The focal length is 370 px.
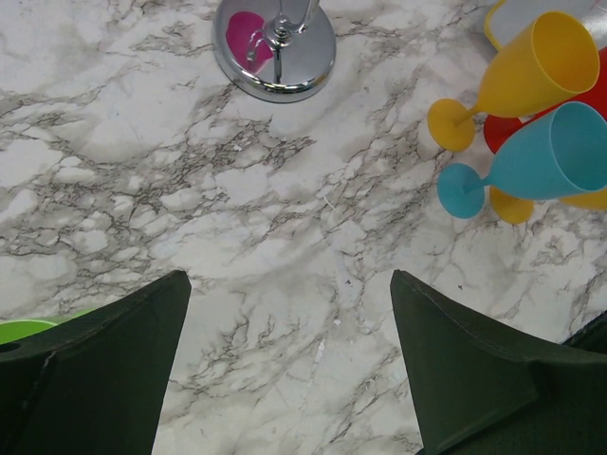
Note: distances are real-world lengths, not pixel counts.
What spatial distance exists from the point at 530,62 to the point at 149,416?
40.0 cm

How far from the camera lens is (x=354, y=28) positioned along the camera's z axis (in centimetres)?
47.9

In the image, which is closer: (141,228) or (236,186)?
(141,228)

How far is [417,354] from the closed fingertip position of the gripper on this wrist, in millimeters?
57

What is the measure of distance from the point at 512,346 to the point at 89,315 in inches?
4.00

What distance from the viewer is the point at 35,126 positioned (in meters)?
0.36

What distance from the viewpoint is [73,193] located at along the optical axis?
1.174 feet

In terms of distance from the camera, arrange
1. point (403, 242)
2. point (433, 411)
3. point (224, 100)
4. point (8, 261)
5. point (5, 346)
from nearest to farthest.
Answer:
point (5, 346) < point (433, 411) < point (8, 261) < point (224, 100) < point (403, 242)

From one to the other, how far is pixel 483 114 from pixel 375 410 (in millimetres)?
421

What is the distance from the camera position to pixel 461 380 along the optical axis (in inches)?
3.31

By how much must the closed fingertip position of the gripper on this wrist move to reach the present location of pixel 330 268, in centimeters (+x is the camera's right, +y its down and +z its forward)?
(3.4, 2.3, 27.4)

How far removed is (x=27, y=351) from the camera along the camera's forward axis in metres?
0.07

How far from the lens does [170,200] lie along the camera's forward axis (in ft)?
1.26

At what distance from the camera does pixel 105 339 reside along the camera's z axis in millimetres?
87

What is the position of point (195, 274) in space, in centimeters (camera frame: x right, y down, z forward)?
(-11.3, 4.3, 38.0)

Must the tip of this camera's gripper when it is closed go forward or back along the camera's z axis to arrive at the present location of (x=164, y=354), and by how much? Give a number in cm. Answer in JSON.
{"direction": "back", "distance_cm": 2.6}

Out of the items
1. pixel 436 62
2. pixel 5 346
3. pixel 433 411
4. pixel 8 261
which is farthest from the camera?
pixel 436 62

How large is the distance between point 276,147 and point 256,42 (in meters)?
0.12

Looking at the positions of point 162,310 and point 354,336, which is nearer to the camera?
point 162,310

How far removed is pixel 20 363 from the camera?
62mm

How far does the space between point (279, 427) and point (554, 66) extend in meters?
0.47

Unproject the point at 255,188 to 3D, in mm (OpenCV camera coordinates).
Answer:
(-56, -49, 411)

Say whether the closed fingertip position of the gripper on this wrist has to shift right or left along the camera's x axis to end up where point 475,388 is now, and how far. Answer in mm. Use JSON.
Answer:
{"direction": "right", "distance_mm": 42}

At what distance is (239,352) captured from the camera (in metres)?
0.38

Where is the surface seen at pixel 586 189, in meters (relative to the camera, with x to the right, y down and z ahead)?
(0.257, -0.040, 0.337)

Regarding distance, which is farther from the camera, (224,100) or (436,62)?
(436,62)

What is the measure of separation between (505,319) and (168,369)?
0.48 meters
